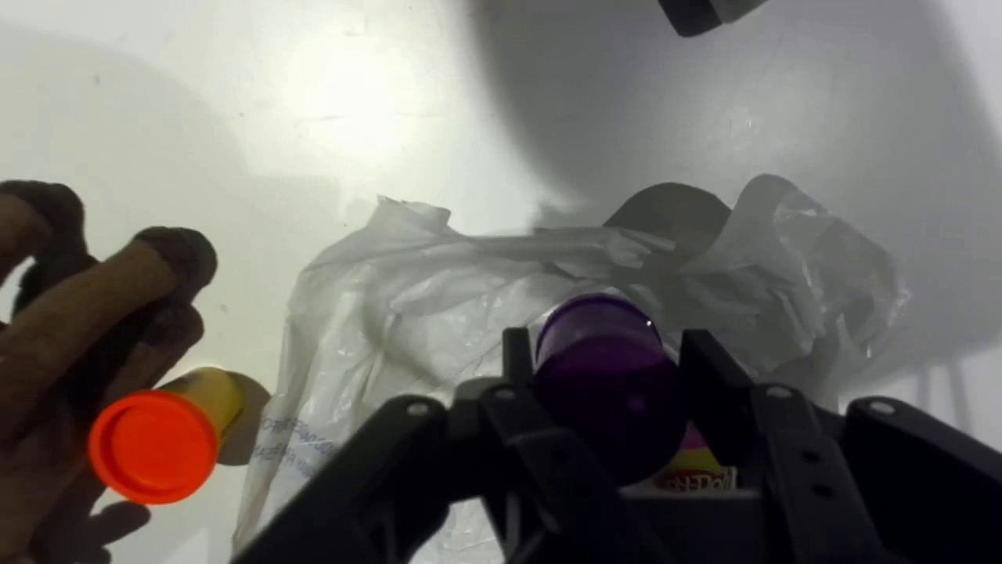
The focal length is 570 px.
For the orange-lidded tub, the width is 0.047 m.
